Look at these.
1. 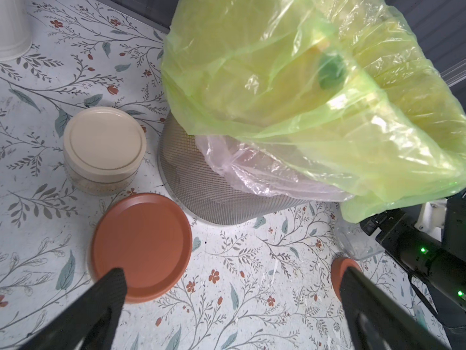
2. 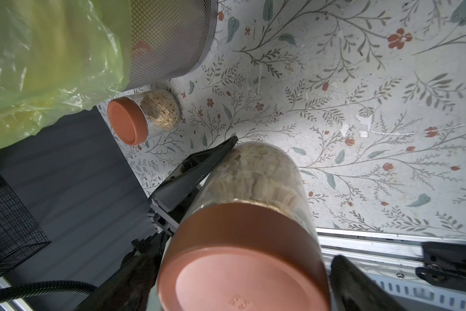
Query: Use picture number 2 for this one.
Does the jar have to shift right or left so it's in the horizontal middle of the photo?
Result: right
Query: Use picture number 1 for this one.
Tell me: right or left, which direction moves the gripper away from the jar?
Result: right
